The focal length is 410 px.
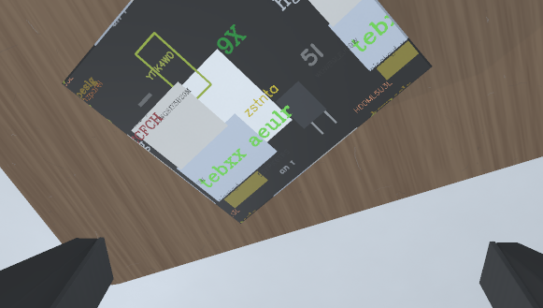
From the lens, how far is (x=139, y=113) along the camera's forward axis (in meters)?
0.165

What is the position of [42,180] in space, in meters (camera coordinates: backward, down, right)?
(-0.261, 0.016, -0.141)

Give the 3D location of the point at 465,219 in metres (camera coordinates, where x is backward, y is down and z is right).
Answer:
(-0.264, 0.043, 0.129)

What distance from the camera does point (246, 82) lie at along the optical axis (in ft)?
0.513

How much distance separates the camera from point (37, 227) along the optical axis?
281 millimetres

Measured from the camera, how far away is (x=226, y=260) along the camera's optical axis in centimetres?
28.9

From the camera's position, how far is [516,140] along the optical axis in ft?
0.765

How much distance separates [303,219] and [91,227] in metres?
0.140

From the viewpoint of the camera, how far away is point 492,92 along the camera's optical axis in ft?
0.720

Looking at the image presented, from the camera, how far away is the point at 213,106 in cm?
16.2

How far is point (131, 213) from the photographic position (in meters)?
0.271
